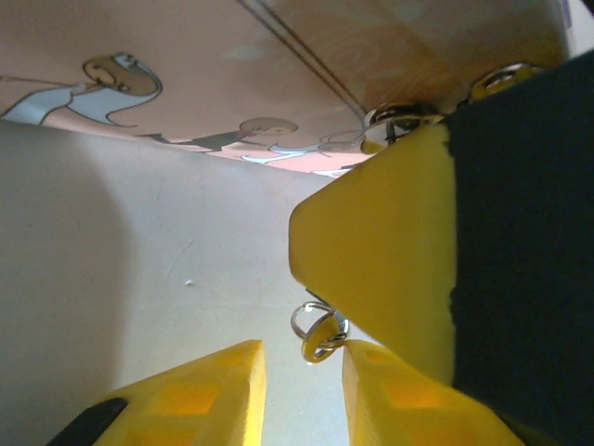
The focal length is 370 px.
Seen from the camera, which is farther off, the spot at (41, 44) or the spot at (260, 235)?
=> spot at (260, 235)
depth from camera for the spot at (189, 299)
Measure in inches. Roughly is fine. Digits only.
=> 4
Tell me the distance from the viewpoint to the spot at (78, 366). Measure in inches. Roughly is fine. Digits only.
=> 3
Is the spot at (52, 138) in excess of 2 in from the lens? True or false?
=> true
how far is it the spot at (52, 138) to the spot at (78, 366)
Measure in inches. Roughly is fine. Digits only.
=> 2
